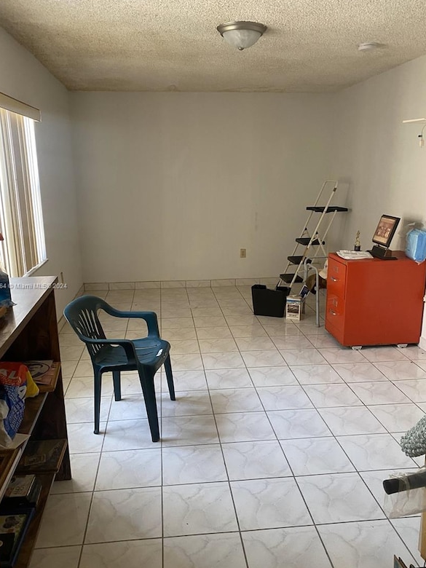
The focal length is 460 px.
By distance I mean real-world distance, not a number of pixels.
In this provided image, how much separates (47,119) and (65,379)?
7.24 feet

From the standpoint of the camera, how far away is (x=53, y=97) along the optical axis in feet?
13.3

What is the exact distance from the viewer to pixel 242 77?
164 inches

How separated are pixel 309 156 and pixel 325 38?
2346 millimetres

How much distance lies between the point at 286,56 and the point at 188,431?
275 centimetres

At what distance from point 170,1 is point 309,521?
2.46 meters

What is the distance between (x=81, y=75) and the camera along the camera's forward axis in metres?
4.02

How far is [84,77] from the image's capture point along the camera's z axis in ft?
13.5

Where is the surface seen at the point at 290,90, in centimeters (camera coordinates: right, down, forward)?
(84, -209, 496)

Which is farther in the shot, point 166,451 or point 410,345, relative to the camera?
point 410,345

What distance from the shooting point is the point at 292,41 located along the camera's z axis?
118 inches

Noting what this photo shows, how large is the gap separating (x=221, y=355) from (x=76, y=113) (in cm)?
313

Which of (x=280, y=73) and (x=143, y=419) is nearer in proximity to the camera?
(x=143, y=419)

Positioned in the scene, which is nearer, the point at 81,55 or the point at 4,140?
the point at 4,140

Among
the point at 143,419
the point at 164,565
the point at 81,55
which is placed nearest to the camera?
the point at 164,565

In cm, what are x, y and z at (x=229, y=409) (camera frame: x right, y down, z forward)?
(10, 75, 273)

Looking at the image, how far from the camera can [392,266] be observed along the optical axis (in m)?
3.45

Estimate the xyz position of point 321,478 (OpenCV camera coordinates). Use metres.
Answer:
(0.50, 0.90, 2.12)

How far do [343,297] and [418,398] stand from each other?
96cm

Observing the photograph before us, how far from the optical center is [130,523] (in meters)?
1.86

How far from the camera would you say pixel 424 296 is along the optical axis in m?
3.50

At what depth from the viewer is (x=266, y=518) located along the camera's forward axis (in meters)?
1.88

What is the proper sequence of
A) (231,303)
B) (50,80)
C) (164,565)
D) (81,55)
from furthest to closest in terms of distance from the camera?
(231,303) → (50,80) → (81,55) → (164,565)
